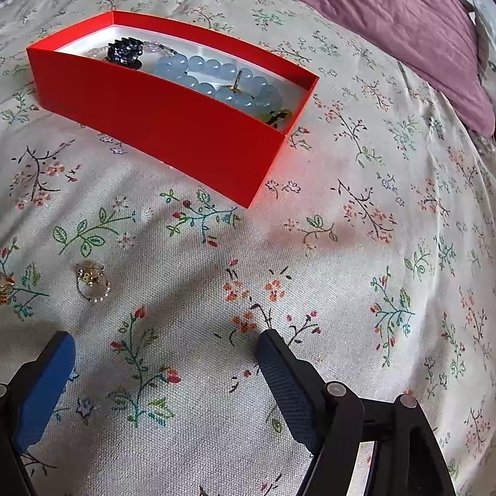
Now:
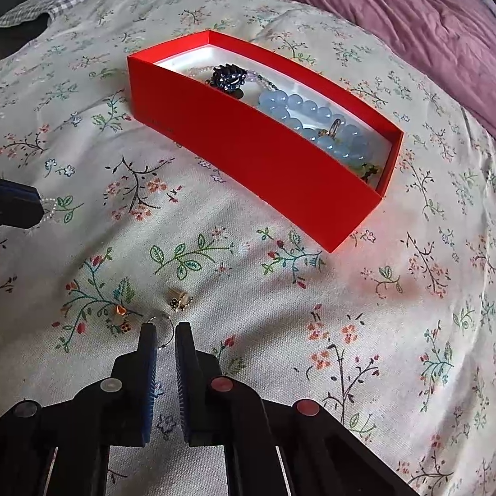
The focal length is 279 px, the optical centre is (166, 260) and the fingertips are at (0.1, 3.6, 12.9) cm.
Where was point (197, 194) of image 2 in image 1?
[95, 169]
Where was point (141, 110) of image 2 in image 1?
[45, 97]
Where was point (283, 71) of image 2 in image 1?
[187, 37]
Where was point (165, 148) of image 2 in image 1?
[65, 131]
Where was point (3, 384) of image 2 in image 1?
out of view
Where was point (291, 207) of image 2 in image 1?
[197, 166]
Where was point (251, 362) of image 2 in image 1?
[163, 331]
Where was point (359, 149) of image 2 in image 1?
[265, 96]
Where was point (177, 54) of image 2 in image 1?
[79, 38]
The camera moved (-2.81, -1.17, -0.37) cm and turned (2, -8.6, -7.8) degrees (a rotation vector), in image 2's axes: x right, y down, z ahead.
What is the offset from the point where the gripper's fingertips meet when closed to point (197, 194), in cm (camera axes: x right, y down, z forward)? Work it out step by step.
Same point in image 1: (95, 169)
Lens distortion: too large to triangulate
Depth ≈ 16.0 cm
Right of the camera = (x - centre x) · depth / focal length = (197 - 166) · 16.0 / 279 = 1.8 cm
Down from the camera = (y - centre y) · depth / focal length = (194 - 260) · 16.0 / 279 = -3.8 cm
From the fingertips = (right, down, depth) - fingertips = (1.8, -3.8, 16.0) - (0.1, 3.6, 12.9) = (1.7, -7.4, 3.1) cm
Between the fingers? no
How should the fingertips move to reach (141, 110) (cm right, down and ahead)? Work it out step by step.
Same point in image 1: (45, 97)
Lens distortion: too large to triangulate
Depth ≈ 18.6 cm
Right of the camera ≈ -1.9 cm
Down from the camera ≈ -11.2 cm
From the fingertips = (right, down, depth) - fingertips = (-1.9, -11.2, 18.6) - (0.1, 3.6, 12.9) = (-2.0, -14.8, 5.7) cm
Between the fingers? no
